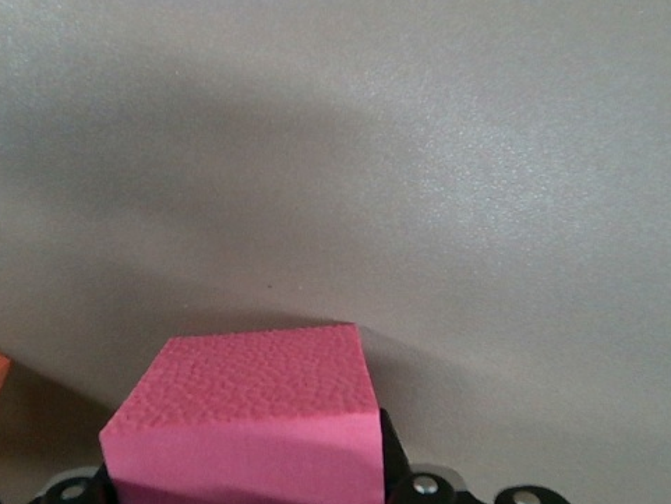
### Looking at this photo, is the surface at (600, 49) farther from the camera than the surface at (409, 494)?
Yes

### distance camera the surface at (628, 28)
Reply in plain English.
The distance between the lens and the surface at (628, 28) is 0.151 m.

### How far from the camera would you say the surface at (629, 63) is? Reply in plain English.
From the look of it, the surface at (629, 63) is 0.153 m from the camera.

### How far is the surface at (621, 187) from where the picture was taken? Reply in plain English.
The depth of the surface at (621, 187) is 0.160 m.

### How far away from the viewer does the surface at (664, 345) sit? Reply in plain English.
The depth of the surface at (664, 345) is 0.169 m.

